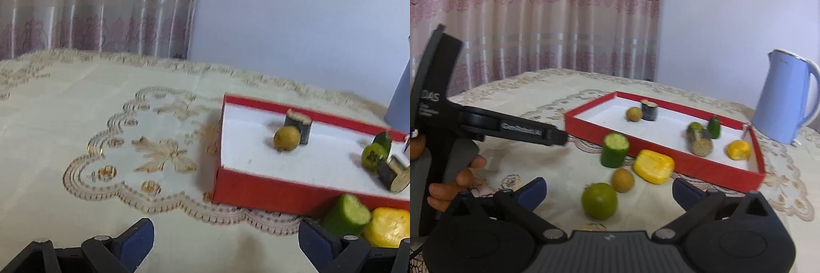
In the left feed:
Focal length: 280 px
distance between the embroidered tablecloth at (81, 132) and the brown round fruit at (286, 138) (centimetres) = 23.0
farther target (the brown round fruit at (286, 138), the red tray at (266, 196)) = brown round fruit
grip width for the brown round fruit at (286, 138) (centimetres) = 3.1
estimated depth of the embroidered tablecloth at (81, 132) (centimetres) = 27.9
